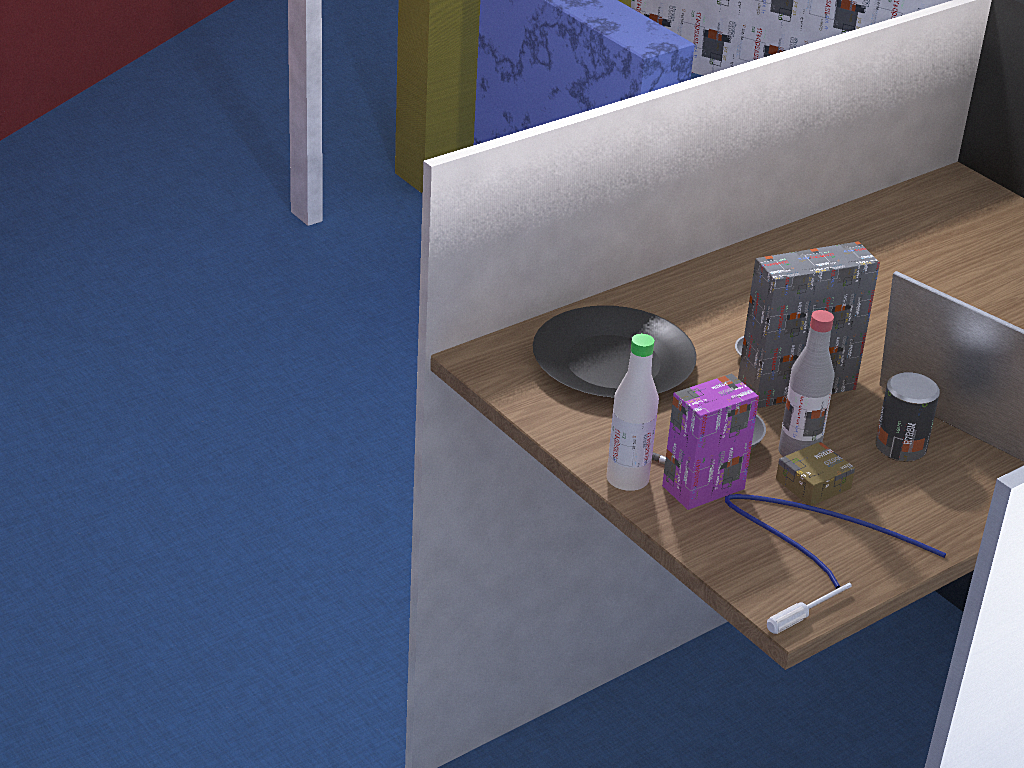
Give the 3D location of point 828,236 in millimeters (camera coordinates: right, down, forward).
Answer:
(537, -250, 3269)

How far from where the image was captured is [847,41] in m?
3.149

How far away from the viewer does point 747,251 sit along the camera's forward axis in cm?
321.4

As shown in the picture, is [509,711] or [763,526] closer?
[763,526]

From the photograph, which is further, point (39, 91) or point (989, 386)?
point (39, 91)

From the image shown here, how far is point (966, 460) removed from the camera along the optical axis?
108.94 inches

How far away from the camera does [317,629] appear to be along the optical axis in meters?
3.742

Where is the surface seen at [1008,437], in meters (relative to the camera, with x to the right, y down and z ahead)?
(0.713, 0.077, 2.767)

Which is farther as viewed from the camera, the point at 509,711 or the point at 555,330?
the point at 509,711

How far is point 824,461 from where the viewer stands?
8.805 ft

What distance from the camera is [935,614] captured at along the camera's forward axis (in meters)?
3.875

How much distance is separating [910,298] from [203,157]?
291.0cm

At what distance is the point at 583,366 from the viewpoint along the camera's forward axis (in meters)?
2.903

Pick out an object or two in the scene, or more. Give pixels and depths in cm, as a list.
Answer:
- screwdriver [798, 612]: 245.0 cm

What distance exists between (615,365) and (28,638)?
4.663 feet

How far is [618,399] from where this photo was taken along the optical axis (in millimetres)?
2600

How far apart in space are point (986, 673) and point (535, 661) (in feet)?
4.621

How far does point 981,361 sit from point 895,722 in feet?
3.655
